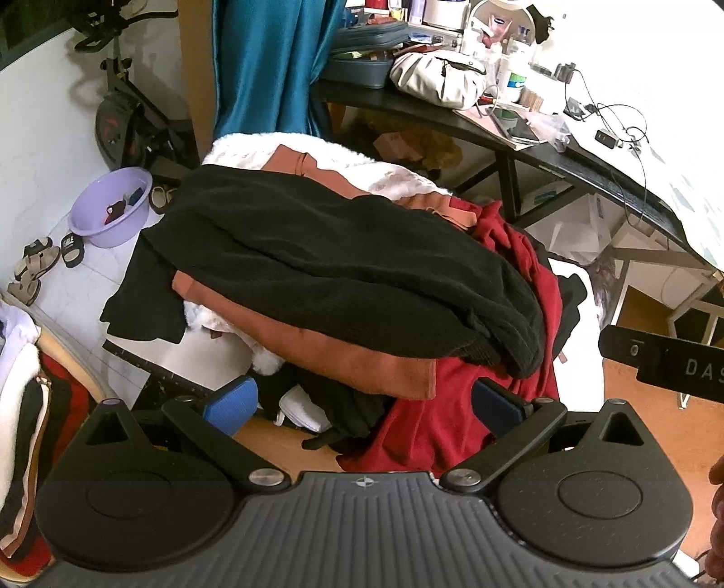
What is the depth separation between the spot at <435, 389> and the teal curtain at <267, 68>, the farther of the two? Roughly 163 millimetres.
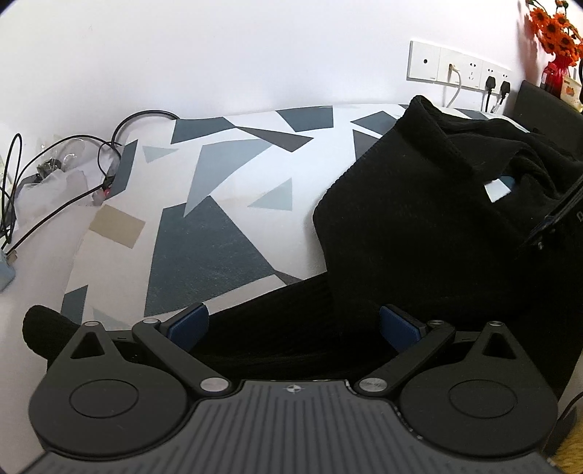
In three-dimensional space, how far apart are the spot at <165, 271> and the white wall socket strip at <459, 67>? Roughly 714 millimetres.
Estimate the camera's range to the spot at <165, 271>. Roughly 204 millimetres.
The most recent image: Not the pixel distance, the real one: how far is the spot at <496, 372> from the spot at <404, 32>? Roughly 593 millimetres.
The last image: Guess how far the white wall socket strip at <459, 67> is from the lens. Roughly 464 millimetres.
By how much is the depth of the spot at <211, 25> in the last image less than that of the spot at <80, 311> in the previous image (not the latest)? 702 millimetres.
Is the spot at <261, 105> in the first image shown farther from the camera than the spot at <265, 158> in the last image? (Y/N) Y.
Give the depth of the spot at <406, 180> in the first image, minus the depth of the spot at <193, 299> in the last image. 510 millimetres.
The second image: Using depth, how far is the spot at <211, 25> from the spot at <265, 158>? Roughly 266 millimetres.
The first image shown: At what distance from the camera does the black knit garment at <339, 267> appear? Roughly 446 millimetres.
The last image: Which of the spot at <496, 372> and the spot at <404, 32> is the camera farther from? The spot at <404, 32>.
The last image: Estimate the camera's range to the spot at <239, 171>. Roughly 306 millimetres.
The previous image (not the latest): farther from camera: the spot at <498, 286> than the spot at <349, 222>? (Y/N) N.
